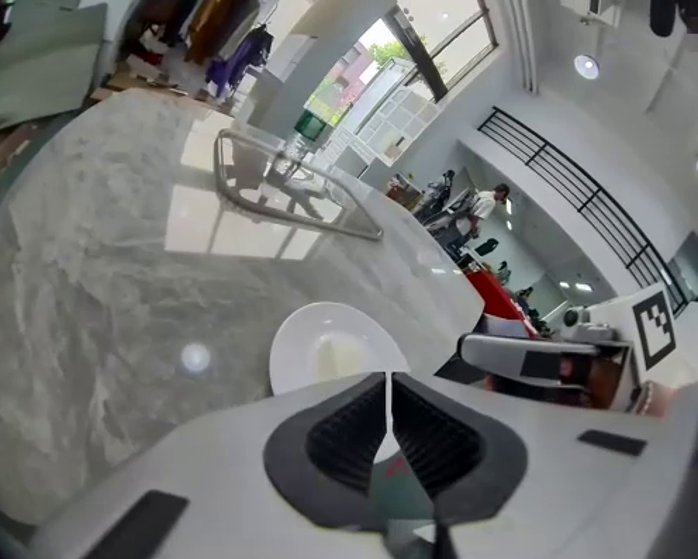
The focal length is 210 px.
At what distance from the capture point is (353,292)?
29.4 centimetres

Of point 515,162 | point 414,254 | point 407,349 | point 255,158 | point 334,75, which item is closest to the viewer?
point 407,349

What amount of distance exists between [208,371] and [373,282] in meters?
0.261

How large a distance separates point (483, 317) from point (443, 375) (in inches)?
16.32

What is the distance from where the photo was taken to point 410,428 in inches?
3.44

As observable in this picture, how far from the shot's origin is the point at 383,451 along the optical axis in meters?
0.149

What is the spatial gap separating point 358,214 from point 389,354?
363 mm

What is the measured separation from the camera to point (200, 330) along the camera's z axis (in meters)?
0.145

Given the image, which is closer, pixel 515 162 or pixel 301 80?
pixel 301 80

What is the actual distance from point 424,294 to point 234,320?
0.378 meters

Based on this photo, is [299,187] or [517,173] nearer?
[299,187]

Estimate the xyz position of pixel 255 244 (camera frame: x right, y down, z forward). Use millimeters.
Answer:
(-108, -39, 237)

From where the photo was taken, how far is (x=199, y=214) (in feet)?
0.681

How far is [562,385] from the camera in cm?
9.9

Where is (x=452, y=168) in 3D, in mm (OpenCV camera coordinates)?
(2725, -3029, 4822)

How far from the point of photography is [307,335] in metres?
0.189

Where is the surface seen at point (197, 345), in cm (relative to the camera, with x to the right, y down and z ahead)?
(-10.9, 4.8, 13.8)

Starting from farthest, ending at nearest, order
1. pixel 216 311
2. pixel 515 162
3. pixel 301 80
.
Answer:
1. pixel 515 162
2. pixel 301 80
3. pixel 216 311

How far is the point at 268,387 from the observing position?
0.487 feet

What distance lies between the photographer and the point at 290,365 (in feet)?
0.528

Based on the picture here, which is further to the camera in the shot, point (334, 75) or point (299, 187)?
point (334, 75)

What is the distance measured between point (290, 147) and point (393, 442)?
1.899 feet

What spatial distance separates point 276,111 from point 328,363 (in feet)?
6.124
